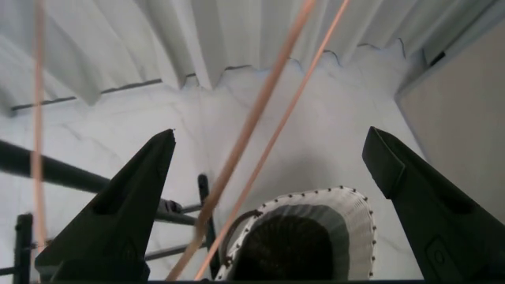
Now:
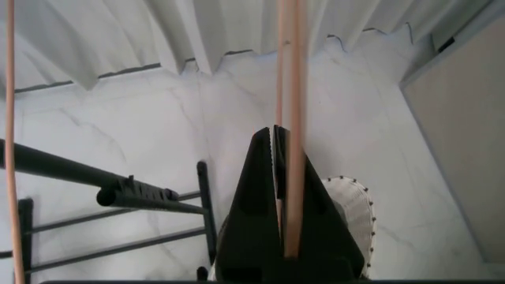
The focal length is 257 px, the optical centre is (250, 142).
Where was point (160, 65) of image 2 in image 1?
[161, 80]
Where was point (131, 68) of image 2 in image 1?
[133, 83]
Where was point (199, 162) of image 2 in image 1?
[200, 175]
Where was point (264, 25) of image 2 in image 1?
[263, 42]
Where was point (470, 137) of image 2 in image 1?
[465, 147]
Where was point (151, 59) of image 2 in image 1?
[153, 75]
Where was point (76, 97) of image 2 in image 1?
[78, 112]
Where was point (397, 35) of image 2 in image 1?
[390, 51]
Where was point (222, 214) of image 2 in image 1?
[223, 226]
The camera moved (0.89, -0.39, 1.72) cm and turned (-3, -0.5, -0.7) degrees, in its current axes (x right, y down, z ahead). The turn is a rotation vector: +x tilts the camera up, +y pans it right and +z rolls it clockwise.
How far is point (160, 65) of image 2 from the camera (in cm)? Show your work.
Match in image 1: (161, 80)
Lens distortion: small
Without the rotation = (161, 80) rotated by (3, 0.5, 0.7) degrees = (163, 65)
Shift in x = 163 - 160 = 3 px, too small to triangulate
Depth ~ 119.6 cm
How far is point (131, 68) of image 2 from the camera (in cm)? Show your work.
Match in image 1: (133, 83)
Lens distortion: small
Without the rotation = (133, 83) rotated by (3, 0.5, 0.7) degrees = (135, 67)
Shift in x = 135 - 131 = 4 px, too small to triangulate
Depth ~ 118.2 cm
